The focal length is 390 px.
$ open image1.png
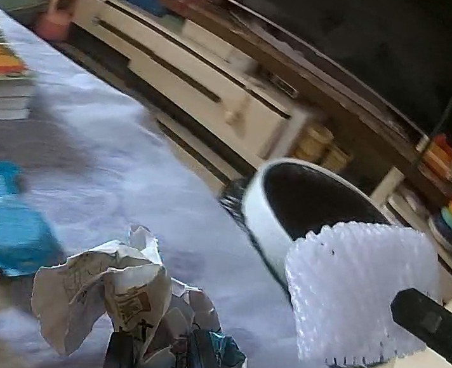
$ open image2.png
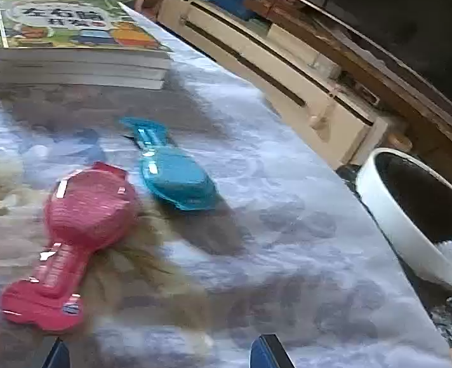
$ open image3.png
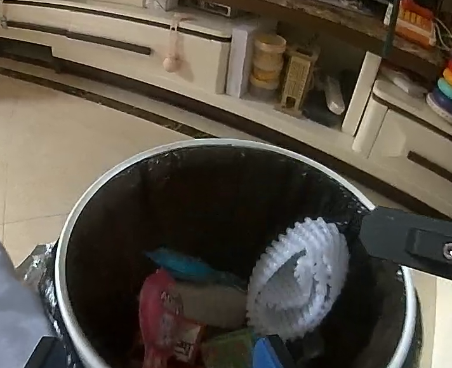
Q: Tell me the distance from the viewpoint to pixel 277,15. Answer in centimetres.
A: approx. 94.5 cm
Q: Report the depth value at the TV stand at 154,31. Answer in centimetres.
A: approx. 107.4 cm
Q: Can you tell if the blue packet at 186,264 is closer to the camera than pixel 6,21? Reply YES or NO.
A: YES
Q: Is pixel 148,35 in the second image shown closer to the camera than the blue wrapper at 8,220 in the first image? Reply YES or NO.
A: NO
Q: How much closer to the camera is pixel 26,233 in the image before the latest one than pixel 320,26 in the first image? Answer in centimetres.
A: 112.7 cm
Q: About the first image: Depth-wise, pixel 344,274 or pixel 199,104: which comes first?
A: pixel 344,274
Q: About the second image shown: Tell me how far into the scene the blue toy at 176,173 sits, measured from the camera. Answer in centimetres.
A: approx. 22.2 cm
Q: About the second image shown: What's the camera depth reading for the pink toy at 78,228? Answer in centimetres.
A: approx. 16.9 cm
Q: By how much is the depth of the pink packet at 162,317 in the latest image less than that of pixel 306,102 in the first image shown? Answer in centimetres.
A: 110.8 cm
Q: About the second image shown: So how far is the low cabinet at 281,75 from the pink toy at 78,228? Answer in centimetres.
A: approx. 131.9 cm
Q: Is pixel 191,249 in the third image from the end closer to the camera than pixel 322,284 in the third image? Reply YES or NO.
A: NO
